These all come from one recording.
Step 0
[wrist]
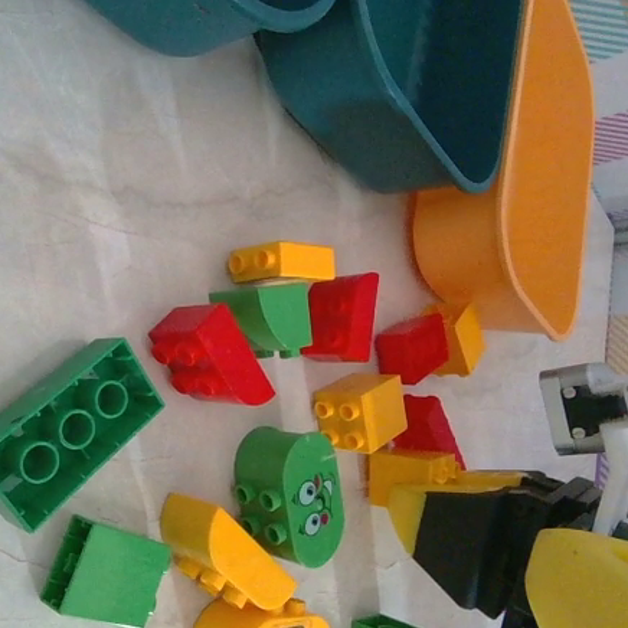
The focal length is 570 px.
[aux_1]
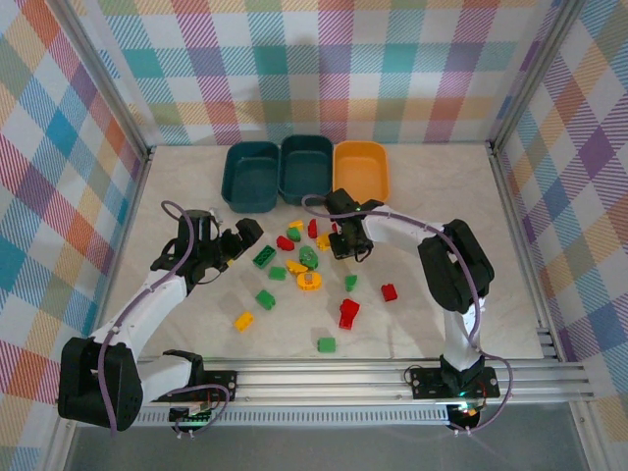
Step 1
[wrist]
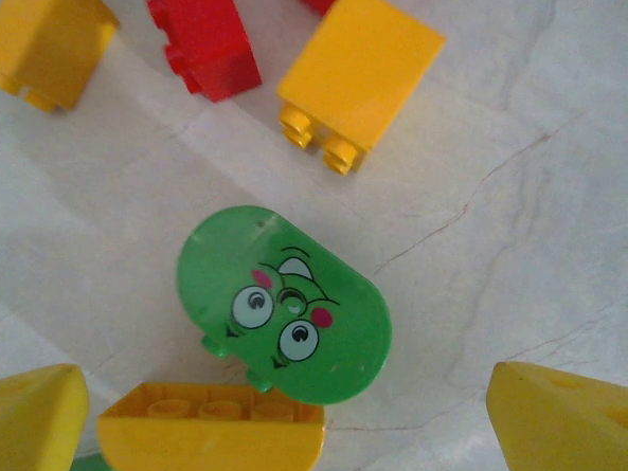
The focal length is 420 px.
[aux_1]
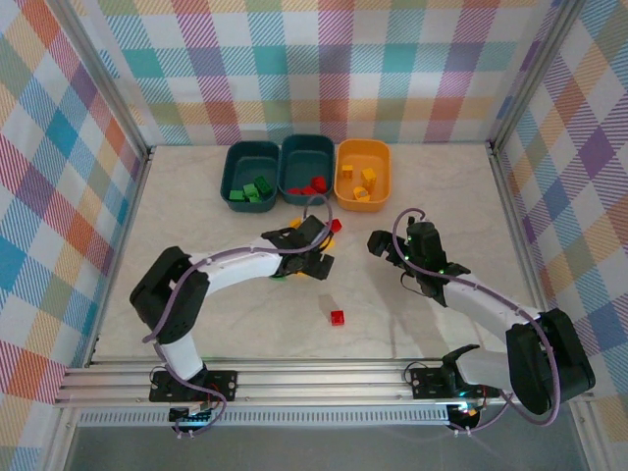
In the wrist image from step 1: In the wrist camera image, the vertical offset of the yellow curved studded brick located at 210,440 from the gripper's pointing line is 1.1 in down.
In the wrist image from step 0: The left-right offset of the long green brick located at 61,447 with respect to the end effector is 2.4 in left.
